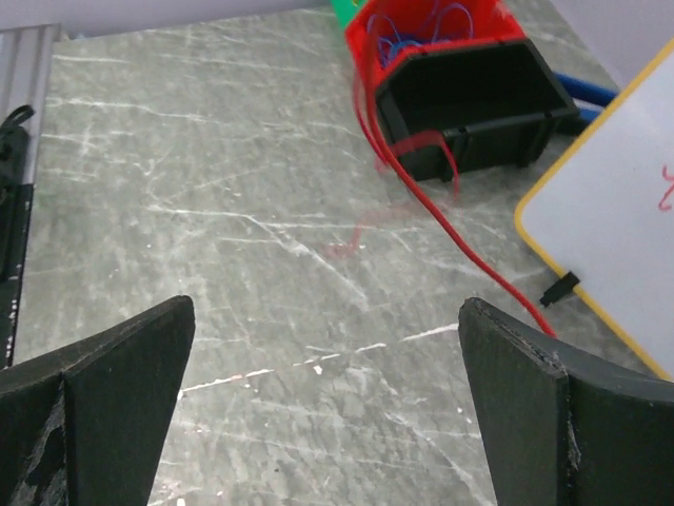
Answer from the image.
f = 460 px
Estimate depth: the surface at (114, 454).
Approximately 9.8 cm
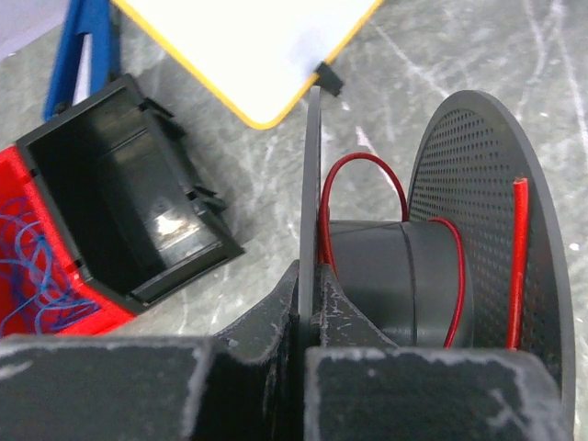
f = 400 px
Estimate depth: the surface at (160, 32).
Approximately 29.8 cm
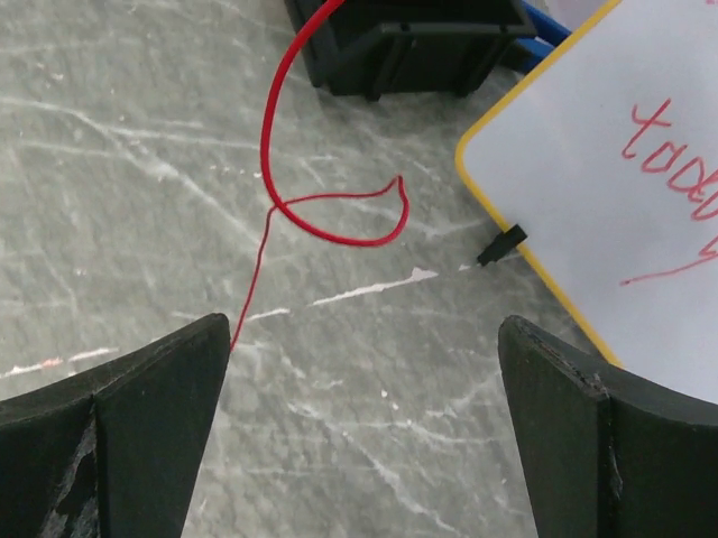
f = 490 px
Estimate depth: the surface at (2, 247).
Approximately 28.1 cm
